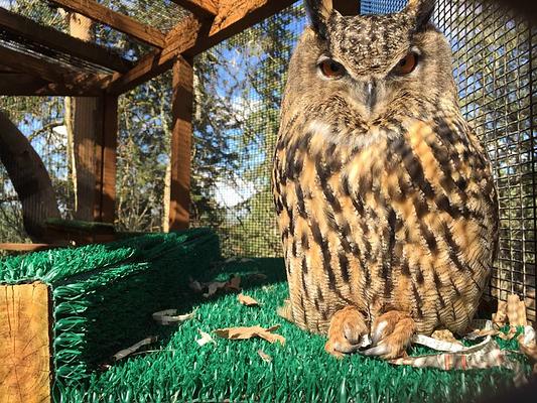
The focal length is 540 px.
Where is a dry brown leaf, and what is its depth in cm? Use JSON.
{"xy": [251, 333], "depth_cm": 81.2}
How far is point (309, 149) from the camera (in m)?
0.797
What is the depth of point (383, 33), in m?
0.731
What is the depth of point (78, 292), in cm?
64.1
